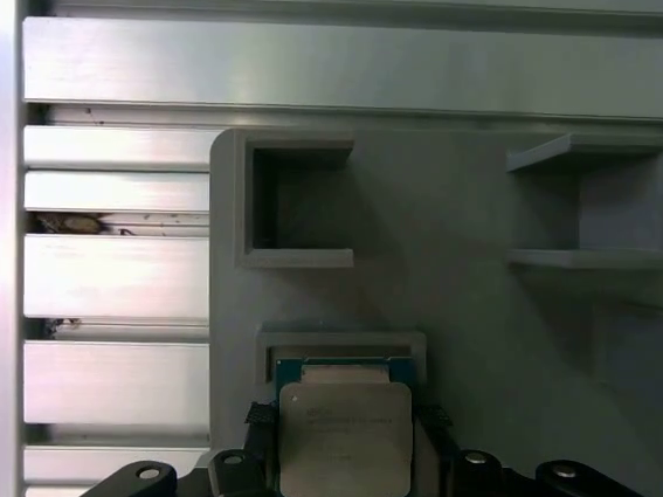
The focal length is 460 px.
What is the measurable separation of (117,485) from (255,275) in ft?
0.270

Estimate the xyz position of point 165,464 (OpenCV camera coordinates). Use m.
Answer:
(-0.038, 0.049, 0.104)

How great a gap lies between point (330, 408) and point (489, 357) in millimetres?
66

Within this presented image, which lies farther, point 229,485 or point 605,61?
point 605,61

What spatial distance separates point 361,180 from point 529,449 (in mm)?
118

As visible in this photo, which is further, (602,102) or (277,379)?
(602,102)

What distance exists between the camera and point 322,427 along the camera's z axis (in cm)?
14.1

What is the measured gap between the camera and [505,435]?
173mm

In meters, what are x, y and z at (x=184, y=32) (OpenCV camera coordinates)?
(-0.054, -0.079, 0.167)

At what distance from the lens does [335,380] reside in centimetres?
14.3

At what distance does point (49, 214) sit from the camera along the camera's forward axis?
169 mm

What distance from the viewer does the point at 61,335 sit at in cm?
17.2

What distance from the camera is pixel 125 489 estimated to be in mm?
94

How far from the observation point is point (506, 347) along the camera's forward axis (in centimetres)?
17.2

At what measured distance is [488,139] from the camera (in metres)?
0.168

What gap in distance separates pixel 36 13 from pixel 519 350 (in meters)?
0.218

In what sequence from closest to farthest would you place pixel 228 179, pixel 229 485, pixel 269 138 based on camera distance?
pixel 229 485 < pixel 269 138 < pixel 228 179

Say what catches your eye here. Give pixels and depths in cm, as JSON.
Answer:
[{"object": "grey holder block", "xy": [470, 332], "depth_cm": 17.1}, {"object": "cpu", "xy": [344, 437], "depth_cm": 14.1}]
